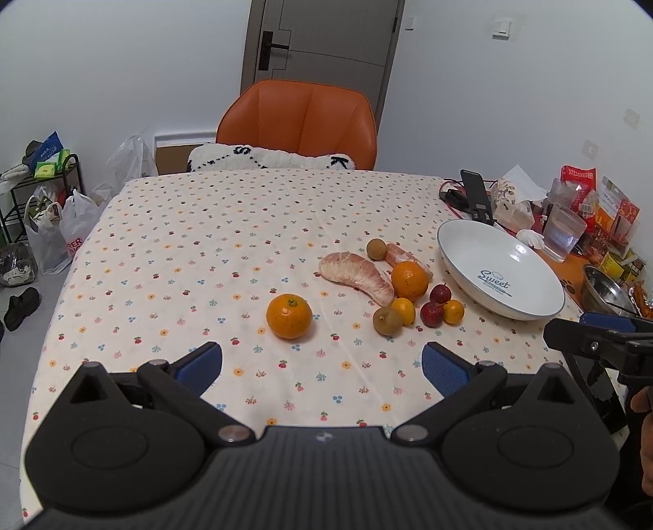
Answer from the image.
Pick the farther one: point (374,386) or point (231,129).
point (231,129)
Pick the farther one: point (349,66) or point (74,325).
point (349,66)
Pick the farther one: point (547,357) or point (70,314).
point (547,357)
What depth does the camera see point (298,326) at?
247 millimeters
